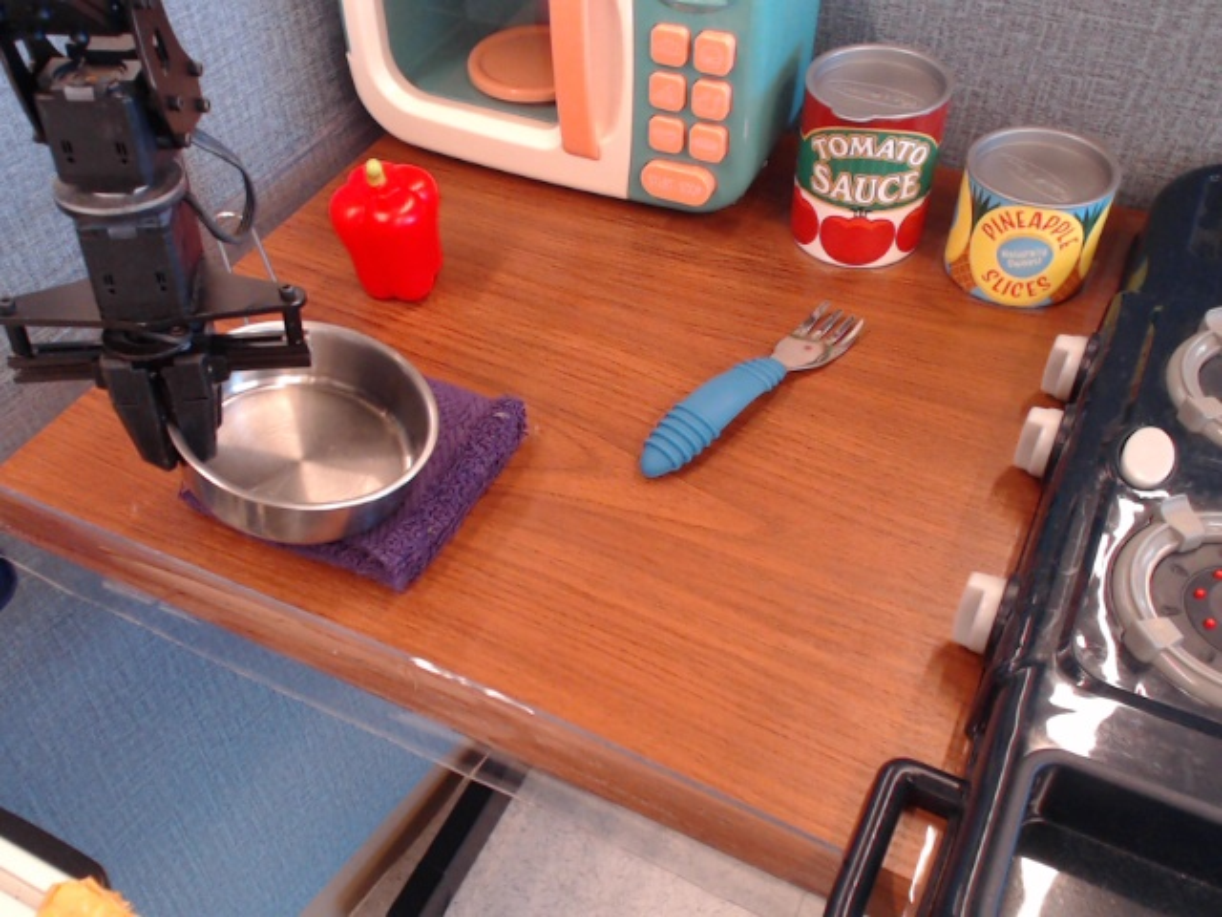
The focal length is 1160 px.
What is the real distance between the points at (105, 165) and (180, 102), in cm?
3.0
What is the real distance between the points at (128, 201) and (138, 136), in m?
0.020
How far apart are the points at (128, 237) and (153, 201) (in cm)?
1.9
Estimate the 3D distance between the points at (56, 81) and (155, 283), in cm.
6.8
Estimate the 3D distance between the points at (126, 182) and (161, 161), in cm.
1.4
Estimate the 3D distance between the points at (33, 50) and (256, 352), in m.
0.116
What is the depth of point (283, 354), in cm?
41.4
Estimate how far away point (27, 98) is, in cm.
34.6
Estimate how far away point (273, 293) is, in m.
0.402
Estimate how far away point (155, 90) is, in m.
0.343
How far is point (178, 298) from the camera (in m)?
0.386
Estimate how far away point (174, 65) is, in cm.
35.5
